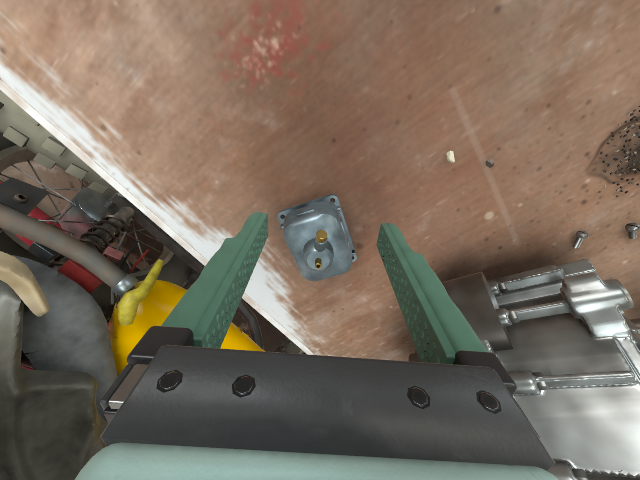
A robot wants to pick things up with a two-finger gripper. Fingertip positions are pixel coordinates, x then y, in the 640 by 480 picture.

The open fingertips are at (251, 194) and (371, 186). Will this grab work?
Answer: No

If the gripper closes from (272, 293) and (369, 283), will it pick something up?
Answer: No

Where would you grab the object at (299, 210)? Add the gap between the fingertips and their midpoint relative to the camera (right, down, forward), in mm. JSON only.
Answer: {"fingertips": [[280, 252], [361, 227]], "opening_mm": 66, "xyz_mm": [0, 0, 196]}

